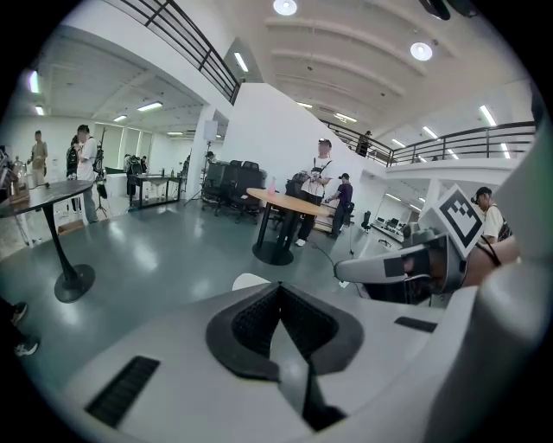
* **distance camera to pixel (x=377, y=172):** 412 centimeters.
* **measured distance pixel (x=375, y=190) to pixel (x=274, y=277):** 623 centimeters.
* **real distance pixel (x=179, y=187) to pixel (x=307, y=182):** 267 centimeters.
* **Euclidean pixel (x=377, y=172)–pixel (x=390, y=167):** 54 centimeters.
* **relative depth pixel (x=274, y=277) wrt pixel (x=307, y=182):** -90 centimeters.
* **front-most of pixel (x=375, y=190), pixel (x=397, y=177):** Pixel (x=397, y=177).
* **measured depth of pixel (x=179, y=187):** 240 centimeters.
